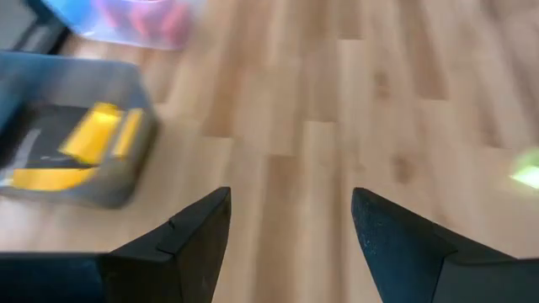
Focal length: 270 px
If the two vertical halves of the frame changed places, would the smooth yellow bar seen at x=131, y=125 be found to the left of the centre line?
No

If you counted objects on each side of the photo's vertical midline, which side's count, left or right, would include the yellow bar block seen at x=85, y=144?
Left

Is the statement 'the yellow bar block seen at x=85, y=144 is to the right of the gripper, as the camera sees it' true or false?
False

